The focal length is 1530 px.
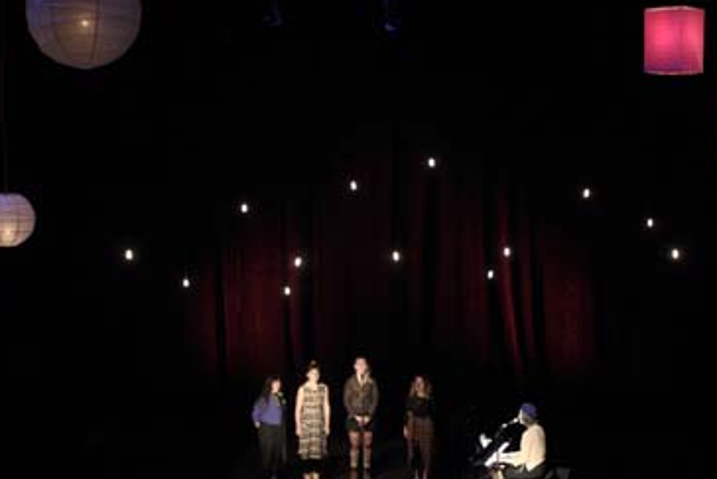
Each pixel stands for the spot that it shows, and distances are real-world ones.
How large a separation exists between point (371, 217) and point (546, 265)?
1651 millimetres

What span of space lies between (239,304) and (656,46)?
6.24 meters

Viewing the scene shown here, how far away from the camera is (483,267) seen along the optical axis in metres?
13.9

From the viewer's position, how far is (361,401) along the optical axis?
40.8 ft

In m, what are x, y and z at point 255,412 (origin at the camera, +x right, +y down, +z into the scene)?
(-0.83, 1.39, 12.23)

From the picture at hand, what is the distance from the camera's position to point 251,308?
45.7 ft

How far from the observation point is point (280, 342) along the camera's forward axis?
550 inches

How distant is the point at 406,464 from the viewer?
43.1 ft

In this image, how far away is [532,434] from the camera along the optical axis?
1138cm

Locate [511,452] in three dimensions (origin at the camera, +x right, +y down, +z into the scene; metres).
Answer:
(1.14, 1.59, 11.41)

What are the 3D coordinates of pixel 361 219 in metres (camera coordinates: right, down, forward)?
(0.03, -0.18, 13.99)

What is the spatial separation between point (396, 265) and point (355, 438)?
1946 mm

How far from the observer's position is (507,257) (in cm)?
1384

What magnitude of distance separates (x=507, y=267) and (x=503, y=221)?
0.41 m

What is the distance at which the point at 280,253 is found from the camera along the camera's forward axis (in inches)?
549

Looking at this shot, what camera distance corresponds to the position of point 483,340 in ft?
45.7
